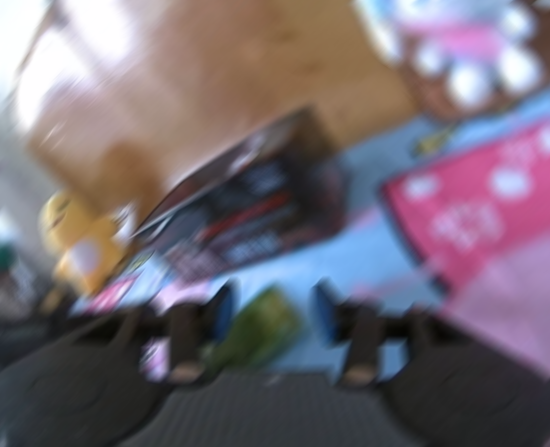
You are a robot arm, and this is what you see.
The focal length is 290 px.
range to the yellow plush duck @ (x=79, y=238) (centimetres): 49
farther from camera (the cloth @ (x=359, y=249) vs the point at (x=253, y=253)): point at (x=253, y=253)
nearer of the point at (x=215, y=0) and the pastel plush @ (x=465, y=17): pastel plush @ (x=465, y=17)
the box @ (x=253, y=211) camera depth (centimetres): 23
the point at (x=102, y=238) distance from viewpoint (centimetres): 52
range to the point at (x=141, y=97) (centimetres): 43
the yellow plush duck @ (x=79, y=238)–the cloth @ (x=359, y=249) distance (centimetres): 53
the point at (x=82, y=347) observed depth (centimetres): 6
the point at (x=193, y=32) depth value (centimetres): 35
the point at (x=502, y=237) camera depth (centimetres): 13
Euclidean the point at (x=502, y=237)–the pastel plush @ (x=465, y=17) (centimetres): 20
